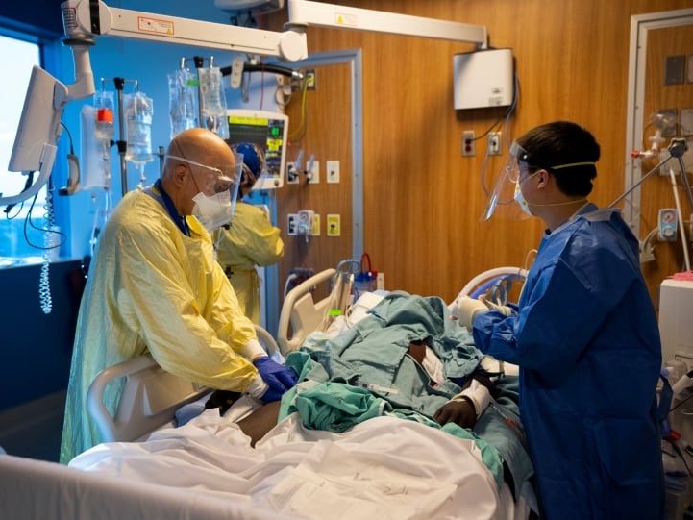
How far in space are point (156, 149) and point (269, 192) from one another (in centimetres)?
120

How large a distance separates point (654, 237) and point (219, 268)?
2.50 meters

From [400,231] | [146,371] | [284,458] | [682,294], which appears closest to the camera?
[284,458]

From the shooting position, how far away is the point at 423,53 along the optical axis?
3867 mm

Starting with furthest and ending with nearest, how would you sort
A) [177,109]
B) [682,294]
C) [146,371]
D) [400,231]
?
[400,231] → [177,109] → [682,294] → [146,371]

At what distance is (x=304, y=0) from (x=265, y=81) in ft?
4.54

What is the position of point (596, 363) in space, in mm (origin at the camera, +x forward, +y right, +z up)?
(1681, 728, -303)

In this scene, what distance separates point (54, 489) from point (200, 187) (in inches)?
50.6

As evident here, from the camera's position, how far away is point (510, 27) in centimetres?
360

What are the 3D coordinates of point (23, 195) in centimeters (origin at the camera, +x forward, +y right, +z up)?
(206, -114, 23)

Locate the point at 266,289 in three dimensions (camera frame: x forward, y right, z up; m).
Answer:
(4.53, -0.62, -0.23)

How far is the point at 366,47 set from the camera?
4.03 metres

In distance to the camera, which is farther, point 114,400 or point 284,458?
point 114,400

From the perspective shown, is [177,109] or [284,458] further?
[177,109]

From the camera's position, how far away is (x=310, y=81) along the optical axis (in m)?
4.21

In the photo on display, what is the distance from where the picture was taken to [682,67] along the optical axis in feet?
10.5

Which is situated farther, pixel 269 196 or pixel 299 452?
pixel 269 196

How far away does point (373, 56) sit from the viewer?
4018 mm

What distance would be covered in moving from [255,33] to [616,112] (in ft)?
7.05

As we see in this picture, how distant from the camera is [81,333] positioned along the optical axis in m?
2.03

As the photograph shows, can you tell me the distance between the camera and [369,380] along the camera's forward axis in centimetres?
199

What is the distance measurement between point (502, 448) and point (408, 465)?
1.20 feet

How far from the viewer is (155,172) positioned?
4930 mm
